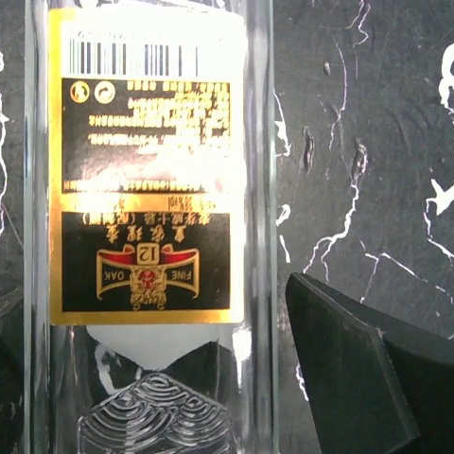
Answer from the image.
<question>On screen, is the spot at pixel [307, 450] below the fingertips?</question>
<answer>yes</answer>
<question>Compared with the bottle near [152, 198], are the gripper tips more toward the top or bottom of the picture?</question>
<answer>bottom</answer>
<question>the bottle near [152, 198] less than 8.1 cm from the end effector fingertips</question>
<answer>yes</answer>
